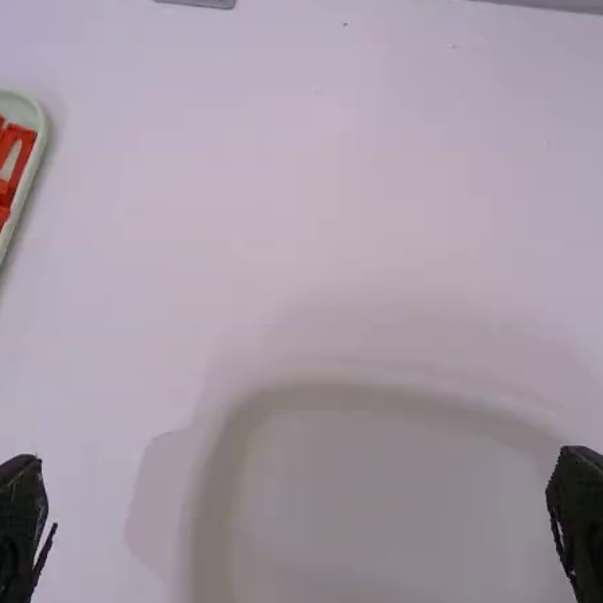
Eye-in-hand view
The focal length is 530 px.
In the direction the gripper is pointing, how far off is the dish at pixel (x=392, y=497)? about 12.4 cm
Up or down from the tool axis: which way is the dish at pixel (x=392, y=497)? down
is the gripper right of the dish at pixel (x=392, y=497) no
